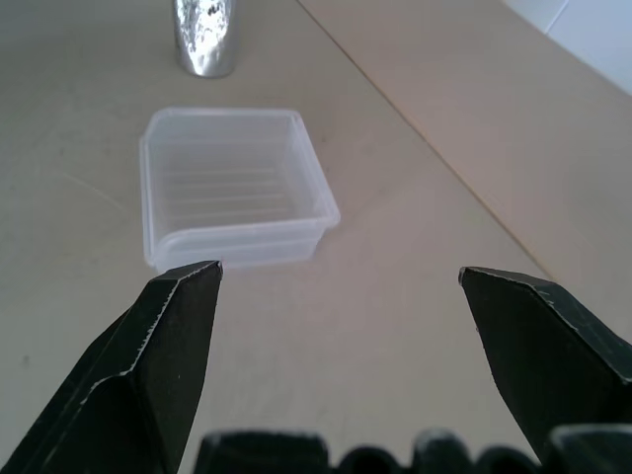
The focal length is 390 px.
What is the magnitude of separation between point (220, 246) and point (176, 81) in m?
0.195

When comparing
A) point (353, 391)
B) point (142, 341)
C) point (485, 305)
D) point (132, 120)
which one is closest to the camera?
point (142, 341)

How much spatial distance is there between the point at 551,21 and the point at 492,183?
430mm

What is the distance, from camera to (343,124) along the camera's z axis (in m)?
0.355

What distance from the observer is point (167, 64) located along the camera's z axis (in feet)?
1.140

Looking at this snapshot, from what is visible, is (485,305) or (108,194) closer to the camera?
(485,305)

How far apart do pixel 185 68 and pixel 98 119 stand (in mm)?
98

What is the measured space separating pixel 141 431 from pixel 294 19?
48.7 centimetres

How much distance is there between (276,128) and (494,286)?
0.229m

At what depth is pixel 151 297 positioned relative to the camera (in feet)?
0.236

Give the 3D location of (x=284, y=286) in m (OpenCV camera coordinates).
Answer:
(-0.016, 0.031, 0.242)

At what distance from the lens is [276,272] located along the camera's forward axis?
24.6cm

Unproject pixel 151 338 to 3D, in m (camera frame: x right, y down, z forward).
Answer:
(-0.026, 0.016, 0.063)

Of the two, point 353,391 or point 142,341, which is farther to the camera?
point 353,391

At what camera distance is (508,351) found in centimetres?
8.2

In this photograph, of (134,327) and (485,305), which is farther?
(485,305)

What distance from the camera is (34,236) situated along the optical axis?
0.735 ft

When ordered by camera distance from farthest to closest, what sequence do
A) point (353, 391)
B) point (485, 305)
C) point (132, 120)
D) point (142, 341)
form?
point (132, 120) > point (353, 391) > point (485, 305) > point (142, 341)

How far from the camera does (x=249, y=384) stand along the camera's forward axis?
0.201 metres

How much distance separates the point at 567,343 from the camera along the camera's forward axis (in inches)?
2.59

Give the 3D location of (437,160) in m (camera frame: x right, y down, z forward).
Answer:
(0.117, -0.071, 0.359)

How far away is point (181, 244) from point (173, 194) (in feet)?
0.228

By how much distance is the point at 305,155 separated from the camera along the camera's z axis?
0.284 metres
